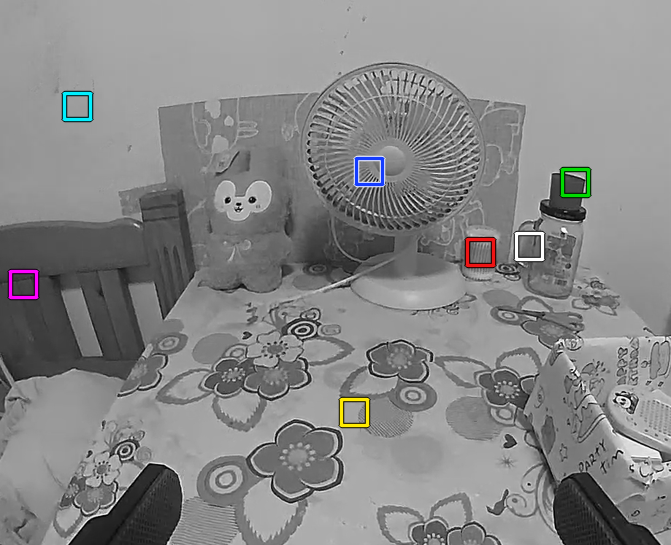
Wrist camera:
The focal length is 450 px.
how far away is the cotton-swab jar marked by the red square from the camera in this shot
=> 67.9 centimetres
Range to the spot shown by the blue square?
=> 49.9 centimetres
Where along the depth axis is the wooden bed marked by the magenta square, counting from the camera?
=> 74.5 centimetres
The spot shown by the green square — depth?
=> 57.0 centimetres
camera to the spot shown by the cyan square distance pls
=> 65.4 centimetres
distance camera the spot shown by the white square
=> 74.5 centimetres
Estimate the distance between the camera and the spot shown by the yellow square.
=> 42.0 centimetres
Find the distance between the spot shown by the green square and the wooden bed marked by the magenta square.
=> 98.8 centimetres
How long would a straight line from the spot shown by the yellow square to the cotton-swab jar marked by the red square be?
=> 37.3 centimetres
